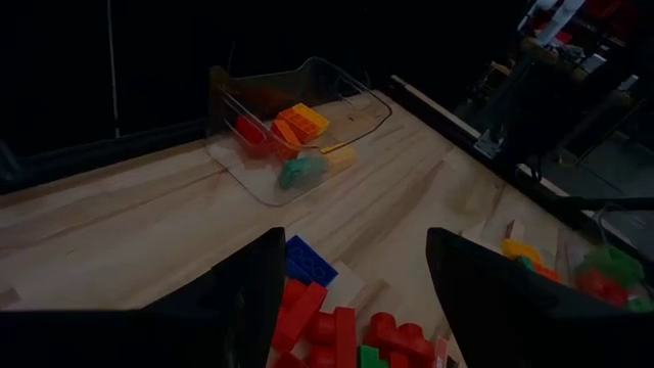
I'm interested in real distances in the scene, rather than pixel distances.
I'd like to know the distance between point column 387, row 89 and point column 142, row 259. around 76.2 centimetres
is point column 288, row 297 closer than 20 centimetres to the camera
Write 1 for yes and 0 for no. 0
quick q: point column 404, row 268 farther from cam than point column 307, row 257? Write 1 for yes and 0 for no. 1
What's the range from the camera to point column 386, row 128? around 74.7 centimetres
What is the depth value of point column 142, row 259? around 31.2 centimetres
Looking at this photo, would you say point column 89, row 299 is nearer to the camera than point column 387, row 89? Write 1 for yes and 0 for no. 1
If you stretched a string from point column 307, row 257 straight to point column 404, row 268, how long would it be? around 15.1 centimetres
Measure point column 288, row 297 to point column 89, row 299, straight line. around 16.8 centimetres
